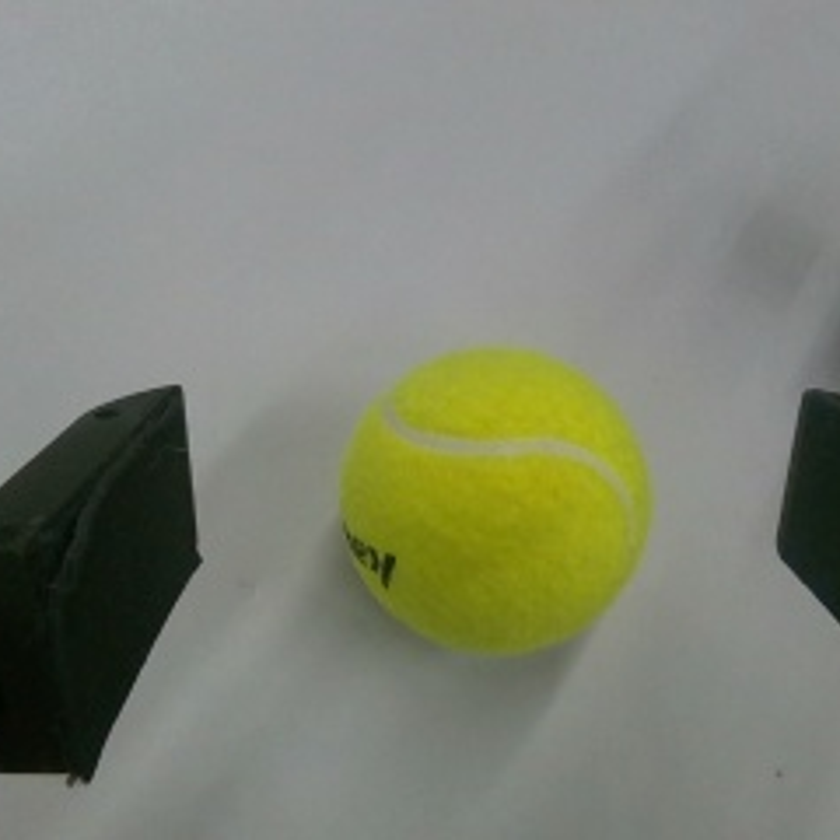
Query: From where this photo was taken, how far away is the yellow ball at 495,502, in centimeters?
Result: about 13.5 centimeters
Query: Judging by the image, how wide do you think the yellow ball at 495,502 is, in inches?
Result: about 2.4 inches
